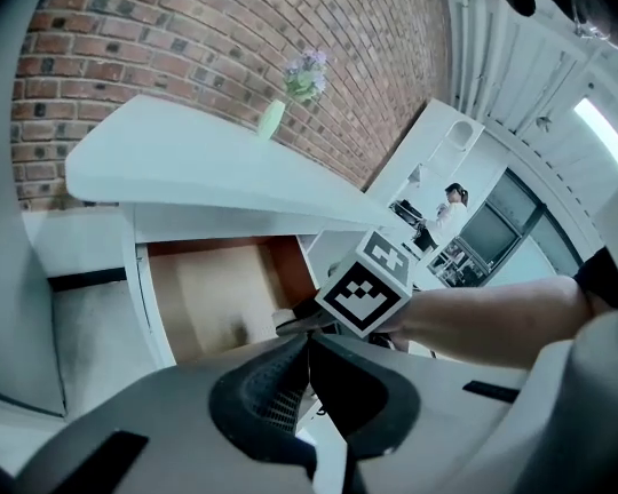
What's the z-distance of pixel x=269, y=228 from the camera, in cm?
25.3 centimeters.
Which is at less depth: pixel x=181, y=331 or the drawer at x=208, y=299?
Pixel x=181, y=331.
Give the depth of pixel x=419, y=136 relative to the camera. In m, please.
1.355 meters.
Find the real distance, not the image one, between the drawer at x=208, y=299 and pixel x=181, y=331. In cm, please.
7.6 centimeters.
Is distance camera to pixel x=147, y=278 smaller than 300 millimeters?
Yes.
